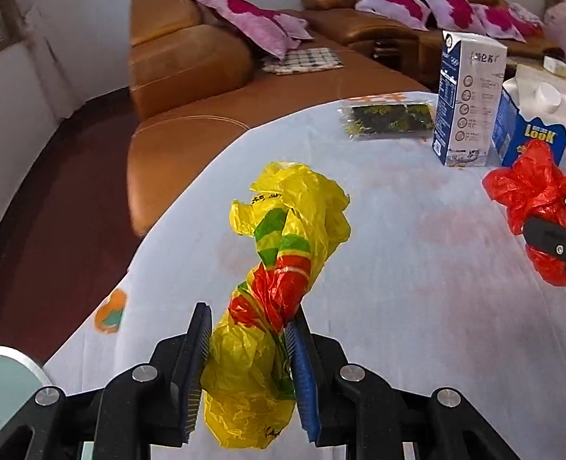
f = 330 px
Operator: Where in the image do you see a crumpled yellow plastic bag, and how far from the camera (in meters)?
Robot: 282,249, 0.108 metres
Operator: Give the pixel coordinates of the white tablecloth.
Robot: 432,308
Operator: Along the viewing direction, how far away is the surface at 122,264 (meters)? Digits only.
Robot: 1.087
